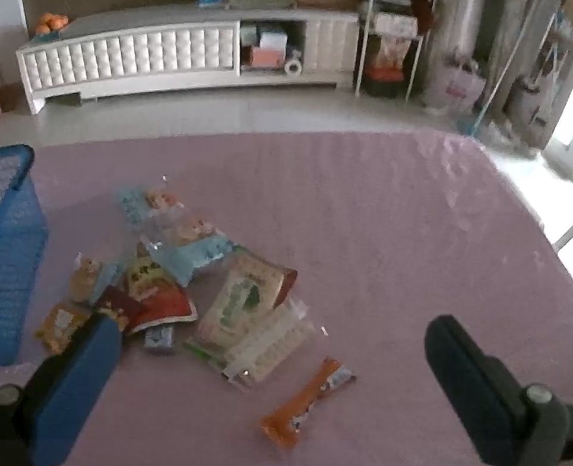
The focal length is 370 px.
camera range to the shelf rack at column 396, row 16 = 137cm.
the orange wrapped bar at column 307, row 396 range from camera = 30cm.
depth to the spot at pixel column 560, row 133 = 138cm.
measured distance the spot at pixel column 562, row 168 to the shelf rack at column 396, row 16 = 109cm.
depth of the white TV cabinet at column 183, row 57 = 145cm.
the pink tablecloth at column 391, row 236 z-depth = 45cm.
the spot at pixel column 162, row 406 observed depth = 29cm.
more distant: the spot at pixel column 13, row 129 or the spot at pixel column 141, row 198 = The spot at pixel column 13, row 129.
